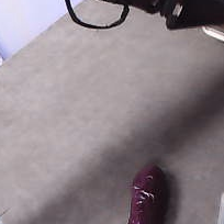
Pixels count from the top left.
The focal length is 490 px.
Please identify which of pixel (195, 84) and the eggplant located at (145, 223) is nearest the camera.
eggplant located at (145, 223)
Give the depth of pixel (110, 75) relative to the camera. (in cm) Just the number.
81.8
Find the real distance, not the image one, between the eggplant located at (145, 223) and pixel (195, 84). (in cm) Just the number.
24.3
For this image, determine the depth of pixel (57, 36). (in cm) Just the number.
94.8
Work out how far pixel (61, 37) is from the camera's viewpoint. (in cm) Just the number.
94.2
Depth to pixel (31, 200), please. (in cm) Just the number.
70.3
